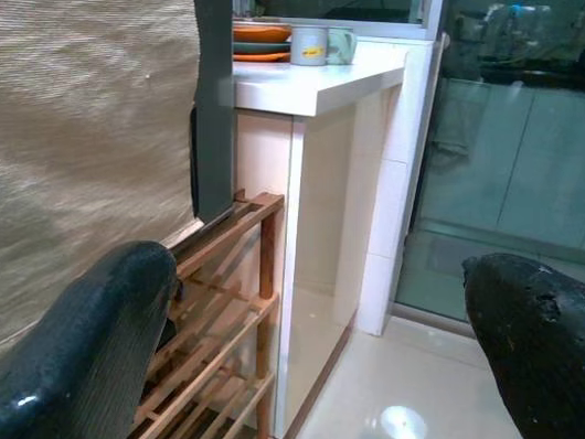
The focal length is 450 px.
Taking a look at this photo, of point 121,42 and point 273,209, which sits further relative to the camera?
point 273,209

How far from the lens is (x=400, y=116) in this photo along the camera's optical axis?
3.440ft

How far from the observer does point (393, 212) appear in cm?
112.8

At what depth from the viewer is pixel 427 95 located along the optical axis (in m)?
1.046

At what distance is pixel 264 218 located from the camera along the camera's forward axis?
691 mm

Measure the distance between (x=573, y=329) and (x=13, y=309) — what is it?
1.109 ft

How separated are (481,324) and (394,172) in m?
1.029

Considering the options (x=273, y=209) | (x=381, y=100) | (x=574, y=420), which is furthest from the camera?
(x=381, y=100)

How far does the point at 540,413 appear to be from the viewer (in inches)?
2.99

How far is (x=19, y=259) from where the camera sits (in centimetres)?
29.9

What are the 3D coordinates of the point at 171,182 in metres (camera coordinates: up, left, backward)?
(0.037, 0.121, -0.441)

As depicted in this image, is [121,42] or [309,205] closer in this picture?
[121,42]

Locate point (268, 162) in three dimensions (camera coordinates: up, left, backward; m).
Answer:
(0.087, 0.037, -0.685)

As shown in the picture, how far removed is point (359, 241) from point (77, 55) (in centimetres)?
84.8

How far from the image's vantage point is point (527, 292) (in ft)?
0.257

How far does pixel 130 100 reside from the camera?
1.166ft

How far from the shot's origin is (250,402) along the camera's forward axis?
0.808 meters

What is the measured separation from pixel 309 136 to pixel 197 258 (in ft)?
0.900

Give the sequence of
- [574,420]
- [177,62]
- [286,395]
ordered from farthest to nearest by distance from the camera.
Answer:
[286,395], [177,62], [574,420]

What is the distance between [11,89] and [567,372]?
31.0 cm

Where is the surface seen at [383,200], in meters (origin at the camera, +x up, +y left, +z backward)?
(0.048, -0.227, -1.123)

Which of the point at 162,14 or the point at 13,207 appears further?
the point at 162,14

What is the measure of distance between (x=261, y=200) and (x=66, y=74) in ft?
1.320
